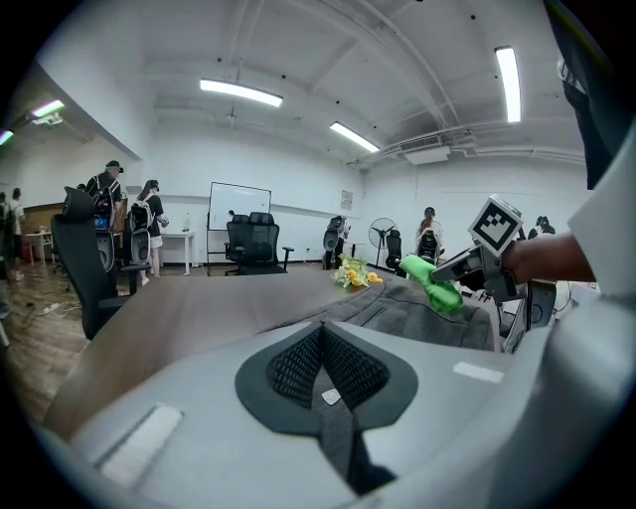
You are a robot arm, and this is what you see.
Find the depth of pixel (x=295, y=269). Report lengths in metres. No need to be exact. 3.33 m
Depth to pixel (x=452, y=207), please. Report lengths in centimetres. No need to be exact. 254 cm
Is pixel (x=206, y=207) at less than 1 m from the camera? No
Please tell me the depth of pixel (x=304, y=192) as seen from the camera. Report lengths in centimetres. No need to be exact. 359 cm
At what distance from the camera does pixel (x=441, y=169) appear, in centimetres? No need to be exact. 264 cm
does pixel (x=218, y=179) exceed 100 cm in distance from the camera Yes
